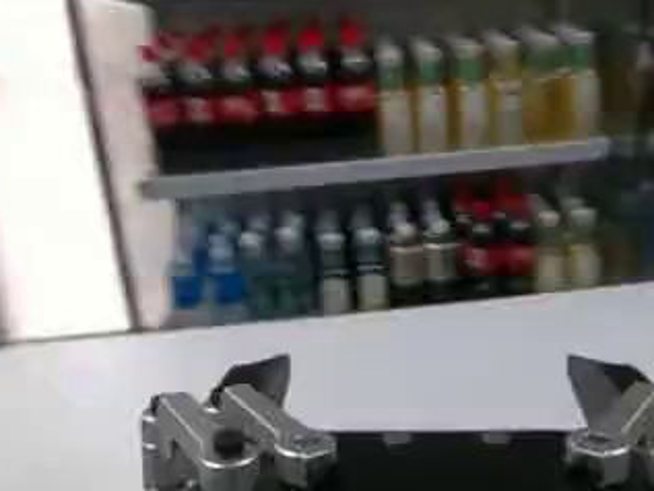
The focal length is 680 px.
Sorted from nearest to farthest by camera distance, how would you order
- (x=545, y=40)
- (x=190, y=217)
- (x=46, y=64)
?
(x=545, y=40), (x=190, y=217), (x=46, y=64)

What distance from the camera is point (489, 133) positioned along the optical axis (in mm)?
1264

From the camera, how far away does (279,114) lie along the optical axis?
1.246 m

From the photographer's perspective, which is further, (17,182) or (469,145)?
(17,182)

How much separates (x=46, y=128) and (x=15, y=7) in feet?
1.047

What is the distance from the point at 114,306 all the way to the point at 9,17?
83.9 cm

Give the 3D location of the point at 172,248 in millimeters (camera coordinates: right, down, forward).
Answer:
(-303, 4, 1390)

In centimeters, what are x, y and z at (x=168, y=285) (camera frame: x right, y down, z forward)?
(-30.8, 7.7, 138.1)

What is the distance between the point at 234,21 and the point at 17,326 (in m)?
1.176

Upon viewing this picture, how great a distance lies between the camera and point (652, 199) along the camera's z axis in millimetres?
1193

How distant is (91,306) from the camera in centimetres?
208.1

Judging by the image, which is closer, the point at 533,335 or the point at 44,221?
the point at 533,335

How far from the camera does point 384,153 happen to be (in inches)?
50.36

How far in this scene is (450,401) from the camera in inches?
17.18

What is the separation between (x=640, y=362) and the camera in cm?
44.8

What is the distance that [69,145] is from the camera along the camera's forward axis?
6.269ft

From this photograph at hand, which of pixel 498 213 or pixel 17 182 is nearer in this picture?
pixel 498 213

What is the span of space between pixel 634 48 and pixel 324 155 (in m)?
0.583

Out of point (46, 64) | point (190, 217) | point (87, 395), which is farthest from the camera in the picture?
point (46, 64)

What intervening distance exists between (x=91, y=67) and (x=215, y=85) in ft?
0.694

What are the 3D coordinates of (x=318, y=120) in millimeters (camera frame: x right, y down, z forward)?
(-13, -235, 1273)

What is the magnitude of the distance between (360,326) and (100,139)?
30.75 inches

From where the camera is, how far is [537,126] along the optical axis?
126.8 cm
